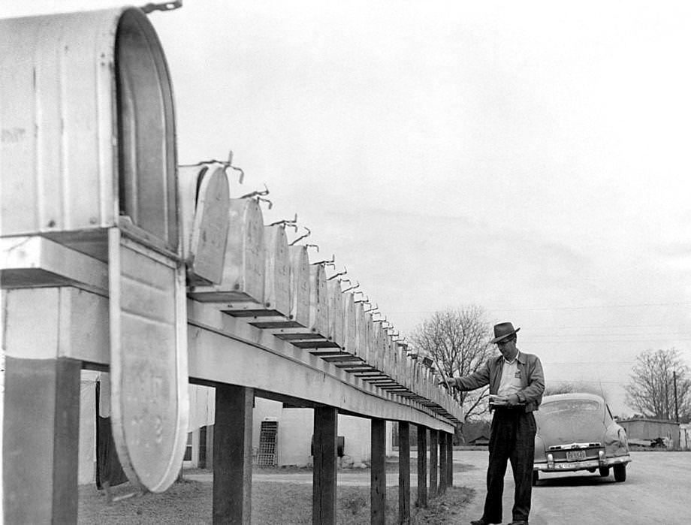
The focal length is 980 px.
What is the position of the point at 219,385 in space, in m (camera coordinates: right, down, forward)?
(-0.64, 0.62, 4.96)

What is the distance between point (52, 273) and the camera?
2.89 m

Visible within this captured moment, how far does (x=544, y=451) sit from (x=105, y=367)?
16803 millimetres

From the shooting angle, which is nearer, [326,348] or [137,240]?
[137,240]

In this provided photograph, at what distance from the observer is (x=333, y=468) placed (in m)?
7.42

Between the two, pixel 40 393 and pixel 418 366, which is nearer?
pixel 40 393

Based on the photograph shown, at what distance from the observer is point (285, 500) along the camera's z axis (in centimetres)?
1817

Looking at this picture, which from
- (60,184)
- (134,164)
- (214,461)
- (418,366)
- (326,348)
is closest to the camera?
(60,184)

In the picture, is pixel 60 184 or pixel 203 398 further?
pixel 203 398

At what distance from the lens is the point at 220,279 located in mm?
3934

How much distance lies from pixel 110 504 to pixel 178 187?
11257mm

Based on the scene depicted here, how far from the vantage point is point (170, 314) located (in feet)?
11.2

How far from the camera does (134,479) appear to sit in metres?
3.11

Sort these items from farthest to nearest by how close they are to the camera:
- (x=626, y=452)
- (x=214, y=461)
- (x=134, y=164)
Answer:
(x=626, y=452) → (x=214, y=461) → (x=134, y=164)

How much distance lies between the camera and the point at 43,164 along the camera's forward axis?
2.93 meters

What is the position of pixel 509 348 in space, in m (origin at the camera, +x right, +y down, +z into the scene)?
(1.42, 0.74, 8.45)

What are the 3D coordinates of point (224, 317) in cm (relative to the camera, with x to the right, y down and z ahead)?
(-56, 25, 449)

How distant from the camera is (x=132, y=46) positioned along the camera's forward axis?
3338 millimetres

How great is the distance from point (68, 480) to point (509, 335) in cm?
583

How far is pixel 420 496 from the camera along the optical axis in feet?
48.7

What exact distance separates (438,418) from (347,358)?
12282mm

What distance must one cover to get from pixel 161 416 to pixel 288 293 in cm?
178

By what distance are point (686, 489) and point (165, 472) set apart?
16.1 metres
